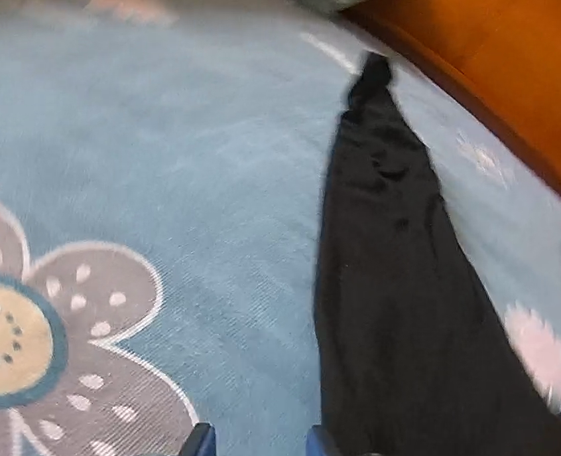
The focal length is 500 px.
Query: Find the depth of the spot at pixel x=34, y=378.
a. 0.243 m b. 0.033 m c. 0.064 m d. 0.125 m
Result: d
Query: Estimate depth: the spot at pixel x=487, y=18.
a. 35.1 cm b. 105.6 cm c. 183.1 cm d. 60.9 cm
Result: b
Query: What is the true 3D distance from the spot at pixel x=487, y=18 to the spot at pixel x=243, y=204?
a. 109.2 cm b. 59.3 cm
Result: a
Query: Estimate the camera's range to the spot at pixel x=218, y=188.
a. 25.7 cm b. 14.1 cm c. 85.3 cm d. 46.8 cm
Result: a
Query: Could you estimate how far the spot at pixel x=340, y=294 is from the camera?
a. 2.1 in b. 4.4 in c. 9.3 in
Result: c
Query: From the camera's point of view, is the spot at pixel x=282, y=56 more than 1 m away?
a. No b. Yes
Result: a
